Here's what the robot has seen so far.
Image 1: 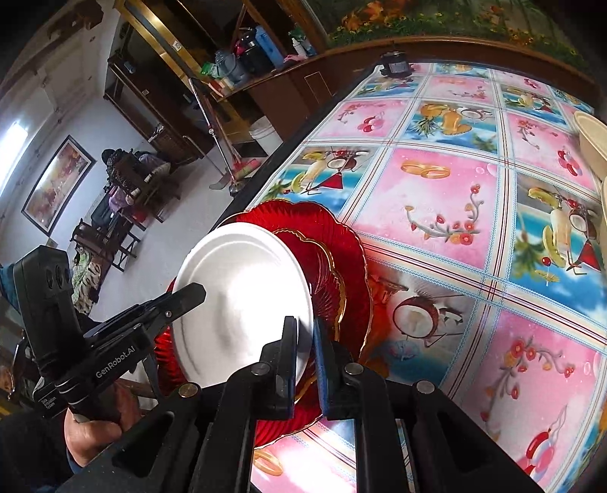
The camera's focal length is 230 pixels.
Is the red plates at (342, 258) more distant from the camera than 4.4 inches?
Yes.

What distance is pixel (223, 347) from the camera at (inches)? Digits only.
6.8

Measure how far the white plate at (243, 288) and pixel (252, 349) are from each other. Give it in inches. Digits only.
1.9

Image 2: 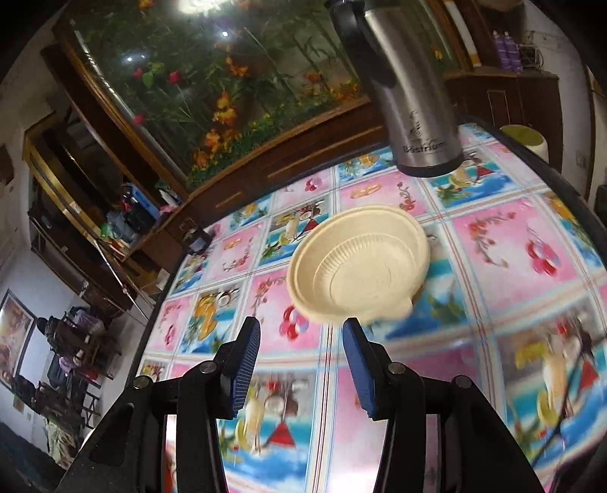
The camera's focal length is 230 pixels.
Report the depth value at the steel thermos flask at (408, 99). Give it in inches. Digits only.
9.0

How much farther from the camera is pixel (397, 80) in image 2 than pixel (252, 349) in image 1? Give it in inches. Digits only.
1.5

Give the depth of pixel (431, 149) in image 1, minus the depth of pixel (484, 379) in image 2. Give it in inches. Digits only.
3.5

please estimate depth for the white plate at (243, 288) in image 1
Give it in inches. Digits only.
7.0

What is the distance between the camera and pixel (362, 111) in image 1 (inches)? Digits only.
12.6

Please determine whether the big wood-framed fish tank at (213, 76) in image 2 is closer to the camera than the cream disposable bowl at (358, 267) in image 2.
No.

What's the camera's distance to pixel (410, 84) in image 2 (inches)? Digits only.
8.1

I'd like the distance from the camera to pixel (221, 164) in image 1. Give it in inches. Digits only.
99.8

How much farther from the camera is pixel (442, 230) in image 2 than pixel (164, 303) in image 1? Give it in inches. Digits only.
3.3

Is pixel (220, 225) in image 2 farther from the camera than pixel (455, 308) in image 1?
Yes.

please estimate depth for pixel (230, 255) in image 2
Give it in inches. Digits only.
18.0

